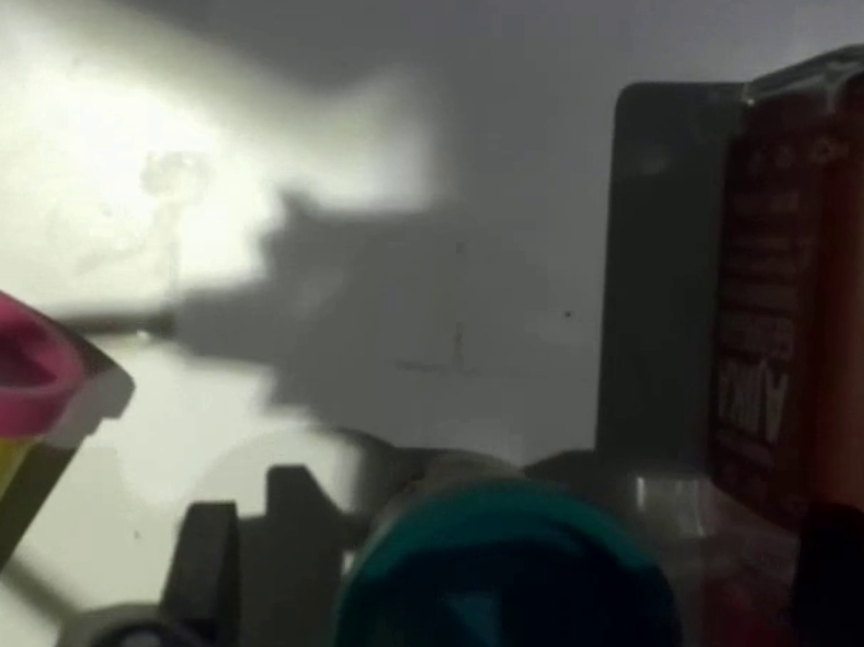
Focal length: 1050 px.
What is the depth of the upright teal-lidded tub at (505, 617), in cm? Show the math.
True span ~ 5.1 cm
Edge pixels: (334, 632), (678, 613)
Span in pixels = sqrt((678 - 334)**2 + (632 - 613)**2) = 345 px
Distance from the camera = focal length * true span / span in pixels = 1050 * 5.1 / 345 = 15.5 cm
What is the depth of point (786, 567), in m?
0.167
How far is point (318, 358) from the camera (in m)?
0.200
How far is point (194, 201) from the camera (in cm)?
19.5
